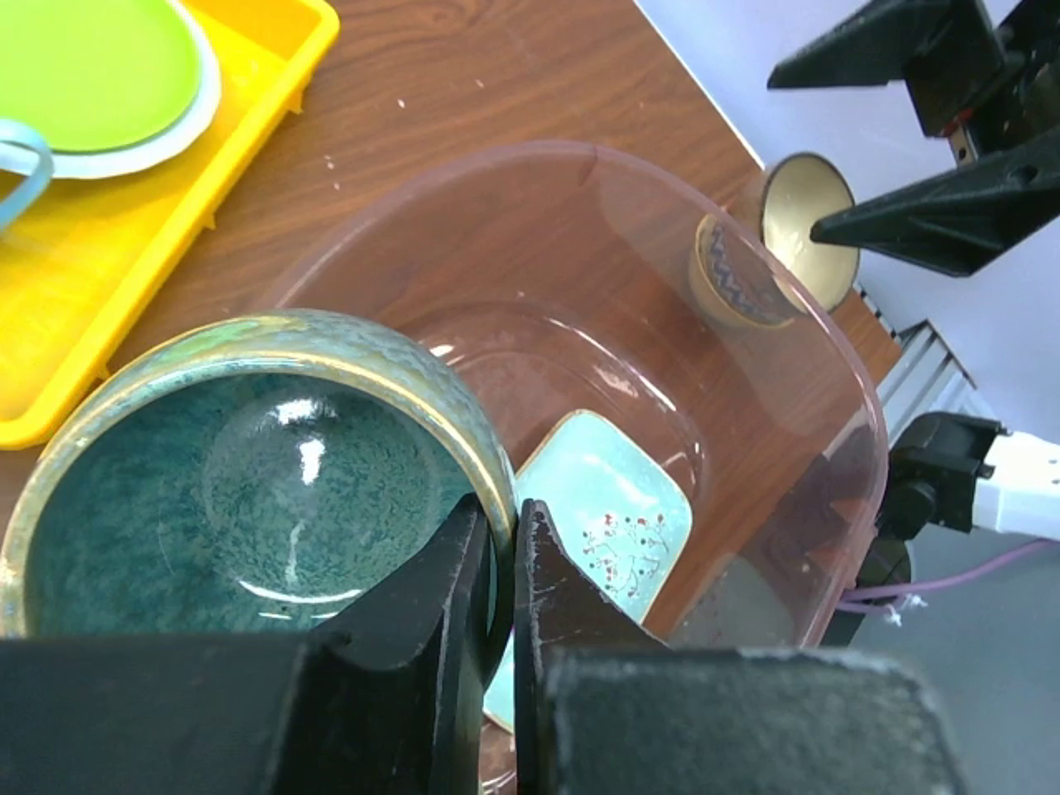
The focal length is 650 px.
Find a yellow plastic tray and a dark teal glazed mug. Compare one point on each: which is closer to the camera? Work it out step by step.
Yellow plastic tray: pixel (93, 249), depth ≈ 40.8 cm
Dark teal glazed mug: pixel (270, 459), depth ≈ 15.9 cm
Comparison: 15.9 < 40.8
Answer: dark teal glazed mug
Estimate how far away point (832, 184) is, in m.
0.53
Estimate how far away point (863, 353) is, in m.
0.69
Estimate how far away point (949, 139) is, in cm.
32.1
